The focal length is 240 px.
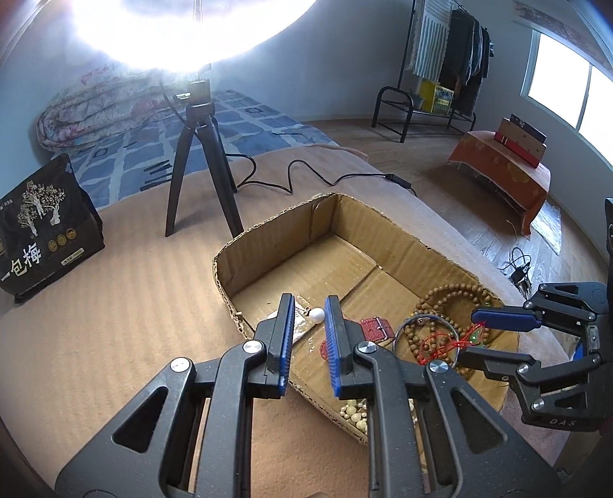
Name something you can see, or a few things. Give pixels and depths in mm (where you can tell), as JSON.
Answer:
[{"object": "white bead", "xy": [317, 314]}, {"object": "black tripod", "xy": [216, 168], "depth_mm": 230}, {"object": "black printed bag", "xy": [42, 230]}, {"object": "open cardboard box", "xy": [268, 245], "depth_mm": 233}, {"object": "red-strap watch", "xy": [377, 328], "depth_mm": 156}]

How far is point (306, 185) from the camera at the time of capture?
382 mm

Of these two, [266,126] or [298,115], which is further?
[298,115]

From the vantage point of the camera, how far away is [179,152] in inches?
8.81

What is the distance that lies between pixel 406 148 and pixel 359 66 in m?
0.81

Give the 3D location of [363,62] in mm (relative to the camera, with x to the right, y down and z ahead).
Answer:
(450, -1450, 1462)

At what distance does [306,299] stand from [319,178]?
0.24 meters

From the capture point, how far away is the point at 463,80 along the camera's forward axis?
1.31 metres

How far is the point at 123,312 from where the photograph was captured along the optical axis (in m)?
0.19

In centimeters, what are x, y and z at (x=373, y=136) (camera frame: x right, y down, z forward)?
(47.2, -75.1, 152.7)

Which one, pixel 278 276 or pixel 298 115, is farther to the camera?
pixel 298 115

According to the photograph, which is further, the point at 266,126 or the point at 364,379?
the point at 266,126

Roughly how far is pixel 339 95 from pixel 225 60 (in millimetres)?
950

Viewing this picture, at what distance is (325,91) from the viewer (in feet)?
5.03

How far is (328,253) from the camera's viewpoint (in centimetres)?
27.3

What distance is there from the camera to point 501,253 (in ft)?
2.66

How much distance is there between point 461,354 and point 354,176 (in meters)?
0.36

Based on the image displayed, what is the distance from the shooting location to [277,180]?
38.3cm
